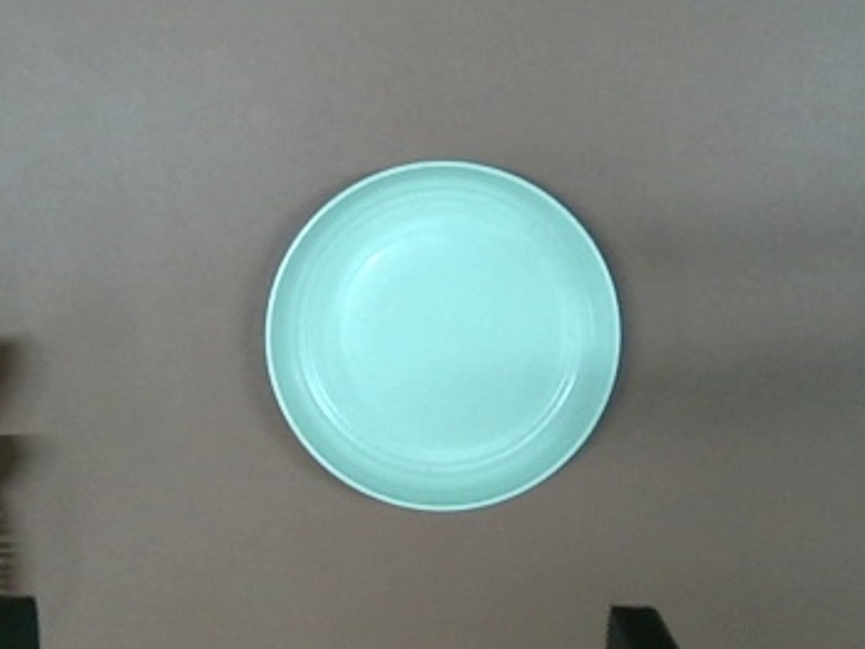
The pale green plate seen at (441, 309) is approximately 19.8cm in width.
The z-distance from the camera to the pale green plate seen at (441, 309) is 55.9cm.
